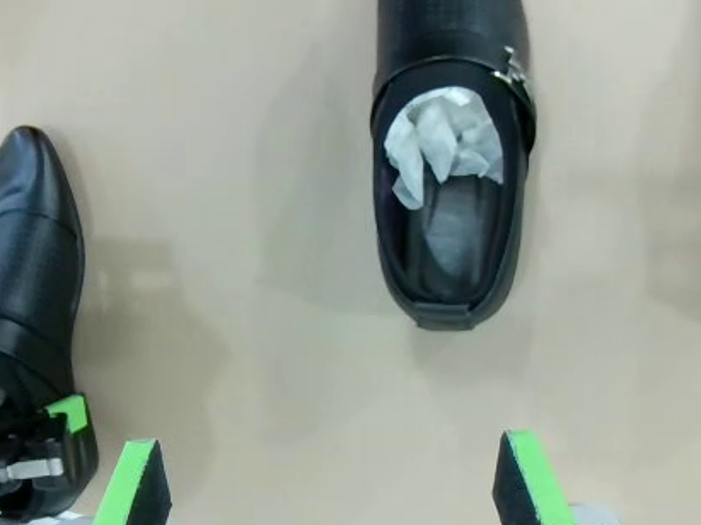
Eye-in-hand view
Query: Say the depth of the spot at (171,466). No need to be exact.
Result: 42 cm
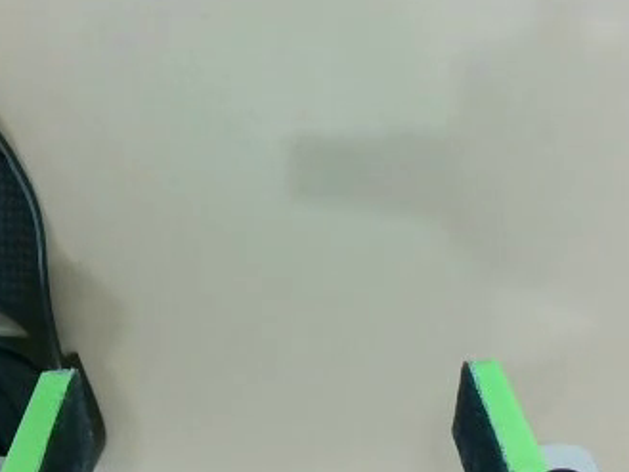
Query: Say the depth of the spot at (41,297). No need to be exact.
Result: 34 cm
